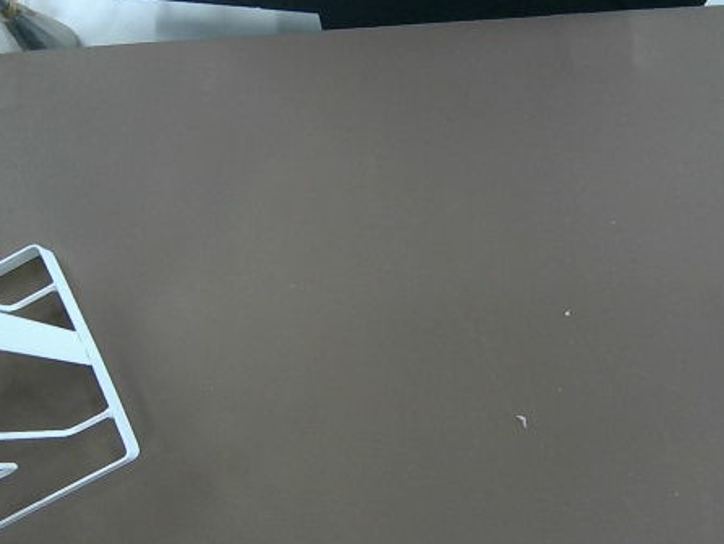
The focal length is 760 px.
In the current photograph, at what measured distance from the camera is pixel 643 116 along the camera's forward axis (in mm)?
429

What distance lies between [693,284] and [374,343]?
18.0cm

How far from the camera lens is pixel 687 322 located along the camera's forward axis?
1.329 ft

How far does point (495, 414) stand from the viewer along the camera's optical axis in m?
0.405

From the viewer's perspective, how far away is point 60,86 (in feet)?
1.517

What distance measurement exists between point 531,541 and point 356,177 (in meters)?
0.222

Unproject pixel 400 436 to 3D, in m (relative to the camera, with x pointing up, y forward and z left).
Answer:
(-0.089, 0.407, -0.021)

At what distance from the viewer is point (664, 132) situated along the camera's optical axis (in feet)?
1.398

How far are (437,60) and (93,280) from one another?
9.27 inches

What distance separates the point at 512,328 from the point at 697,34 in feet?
0.678

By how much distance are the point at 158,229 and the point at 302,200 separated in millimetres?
84

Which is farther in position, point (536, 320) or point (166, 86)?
point (166, 86)

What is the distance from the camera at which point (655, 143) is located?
42.5cm

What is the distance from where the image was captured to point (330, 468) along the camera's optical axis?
1.335 feet

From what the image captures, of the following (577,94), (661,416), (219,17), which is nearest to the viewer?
(661,416)

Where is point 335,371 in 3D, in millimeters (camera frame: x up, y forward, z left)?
(-55, 417, 15)

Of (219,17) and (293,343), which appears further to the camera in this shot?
(219,17)

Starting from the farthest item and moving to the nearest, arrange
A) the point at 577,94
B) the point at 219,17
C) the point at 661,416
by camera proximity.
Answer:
the point at 219,17 → the point at 577,94 → the point at 661,416

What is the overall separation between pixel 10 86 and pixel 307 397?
258 millimetres

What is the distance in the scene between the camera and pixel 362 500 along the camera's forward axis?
0.402m

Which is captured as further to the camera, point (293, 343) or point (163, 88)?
point (163, 88)

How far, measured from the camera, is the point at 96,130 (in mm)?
456

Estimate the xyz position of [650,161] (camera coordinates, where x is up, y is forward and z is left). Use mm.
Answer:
(63, 424, -165)
